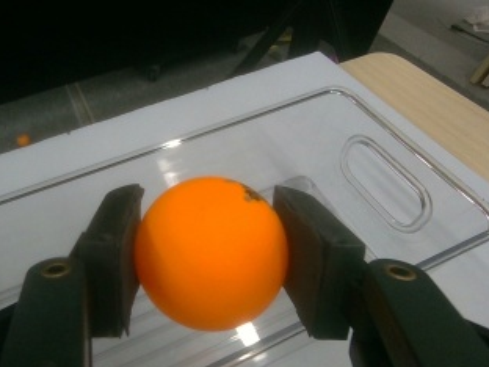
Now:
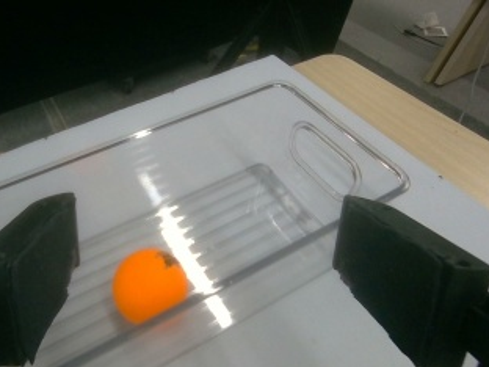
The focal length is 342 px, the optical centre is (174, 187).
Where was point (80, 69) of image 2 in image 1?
[107, 55]
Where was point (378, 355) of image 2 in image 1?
out of view
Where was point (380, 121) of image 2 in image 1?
[438, 132]
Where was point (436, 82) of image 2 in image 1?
[483, 83]
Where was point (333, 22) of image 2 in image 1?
[374, 15]
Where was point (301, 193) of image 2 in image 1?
[349, 214]
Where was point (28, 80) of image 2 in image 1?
[54, 64]
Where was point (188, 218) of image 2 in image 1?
hidden
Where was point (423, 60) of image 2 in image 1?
[470, 59]
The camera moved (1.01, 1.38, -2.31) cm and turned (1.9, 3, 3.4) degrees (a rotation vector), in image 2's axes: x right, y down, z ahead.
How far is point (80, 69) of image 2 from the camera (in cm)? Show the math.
Match in image 1: (107, 55)
Lens distortion: small
Corrected for the turn = (107, 55) rotated by (-1.9, -3, -3.4) degrees = (82, 71)
Parallax in x = 82 - 80 = 2 px, too small to triangulate
Depth by eye ≈ 125.7 cm
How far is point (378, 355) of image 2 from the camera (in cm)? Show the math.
Match in image 1: out of view, so can't triangulate
Depth by eye ≈ 18.0 cm
